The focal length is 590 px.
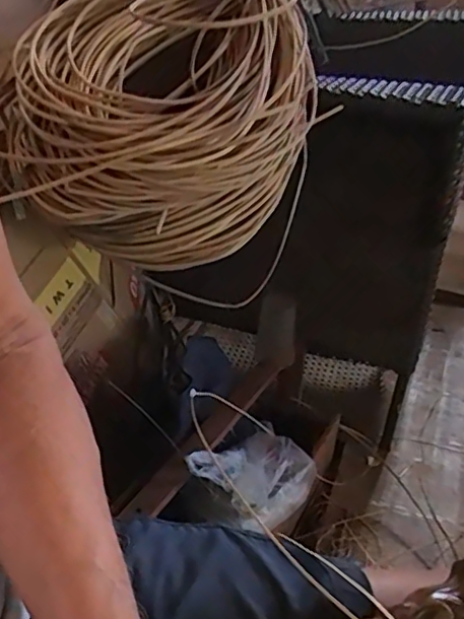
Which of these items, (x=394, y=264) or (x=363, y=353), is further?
(x=363, y=353)

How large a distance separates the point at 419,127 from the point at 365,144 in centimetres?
8.0

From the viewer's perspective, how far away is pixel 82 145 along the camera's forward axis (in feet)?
1.709

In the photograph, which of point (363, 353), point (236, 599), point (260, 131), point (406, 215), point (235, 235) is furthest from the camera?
point (363, 353)

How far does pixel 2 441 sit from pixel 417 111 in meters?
0.618

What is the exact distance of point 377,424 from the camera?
1.199m

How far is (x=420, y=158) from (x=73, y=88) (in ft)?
1.398

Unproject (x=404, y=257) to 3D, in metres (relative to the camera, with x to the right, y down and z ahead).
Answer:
(0.245, -0.072, 0.852)

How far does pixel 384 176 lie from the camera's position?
0.803m

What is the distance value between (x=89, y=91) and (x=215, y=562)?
431 millimetres

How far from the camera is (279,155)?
571 millimetres

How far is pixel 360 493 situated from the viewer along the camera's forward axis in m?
0.996

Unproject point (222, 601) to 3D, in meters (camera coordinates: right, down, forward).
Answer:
(-0.006, 0.188, 0.362)

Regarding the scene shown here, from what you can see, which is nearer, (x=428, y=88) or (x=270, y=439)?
(x=428, y=88)

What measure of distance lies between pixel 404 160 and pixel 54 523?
64.6 centimetres

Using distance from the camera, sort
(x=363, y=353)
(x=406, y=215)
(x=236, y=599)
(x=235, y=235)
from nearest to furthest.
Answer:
(x=236, y=599), (x=235, y=235), (x=406, y=215), (x=363, y=353)

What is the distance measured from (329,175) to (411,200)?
120 mm

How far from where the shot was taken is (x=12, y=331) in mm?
344

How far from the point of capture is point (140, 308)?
39.69 inches

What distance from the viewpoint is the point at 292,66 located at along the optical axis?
615mm

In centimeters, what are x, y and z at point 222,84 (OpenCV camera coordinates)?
(-0.9, -20.5, 56.7)

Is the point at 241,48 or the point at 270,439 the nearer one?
the point at 241,48

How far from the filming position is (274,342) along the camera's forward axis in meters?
0.934
